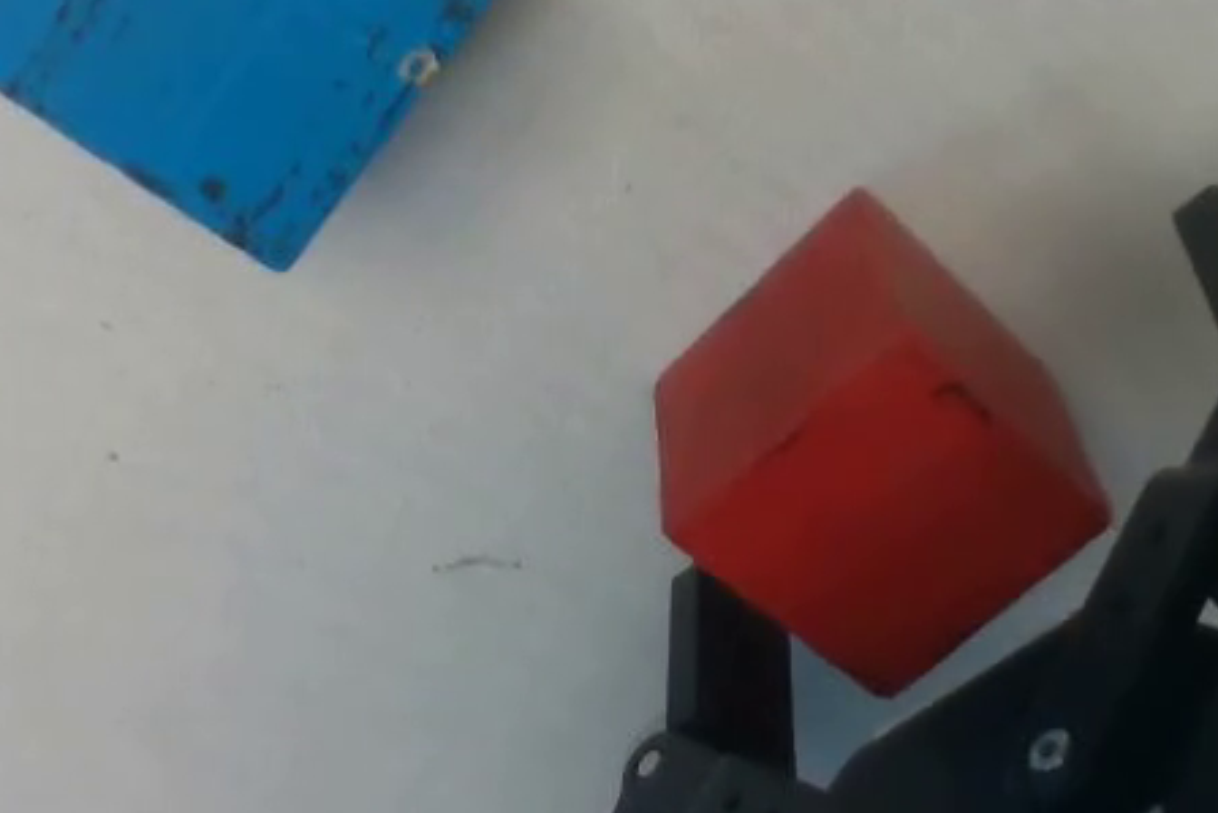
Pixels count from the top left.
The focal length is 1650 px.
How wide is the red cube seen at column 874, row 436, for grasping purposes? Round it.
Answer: about 7 cm
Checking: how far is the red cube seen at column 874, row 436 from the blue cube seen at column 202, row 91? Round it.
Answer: about 10 cm
